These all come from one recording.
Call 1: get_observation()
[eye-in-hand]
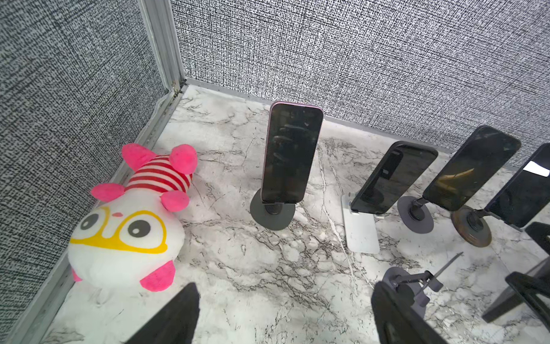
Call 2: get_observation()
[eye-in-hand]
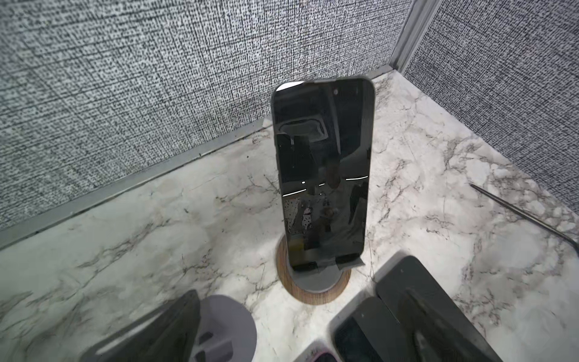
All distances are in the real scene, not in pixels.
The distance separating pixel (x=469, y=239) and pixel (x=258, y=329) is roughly 30 centimeters.
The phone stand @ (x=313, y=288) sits 23 centimeters from the camera.
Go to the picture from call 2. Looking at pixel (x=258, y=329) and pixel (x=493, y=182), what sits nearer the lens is pixel (x=258, y=329).
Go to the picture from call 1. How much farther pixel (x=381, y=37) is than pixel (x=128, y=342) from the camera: 36 centimeters.
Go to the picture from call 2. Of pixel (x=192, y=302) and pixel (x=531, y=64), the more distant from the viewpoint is pixel (x=531, y=64).
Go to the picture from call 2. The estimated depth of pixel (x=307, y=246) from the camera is 18 centimeters.
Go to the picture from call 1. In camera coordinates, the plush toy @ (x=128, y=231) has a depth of 24 centimeters.
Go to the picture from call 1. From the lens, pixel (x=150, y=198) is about 28 centimeters away.
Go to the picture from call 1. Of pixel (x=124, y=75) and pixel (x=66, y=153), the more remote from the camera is pixel (x=124, y=75).
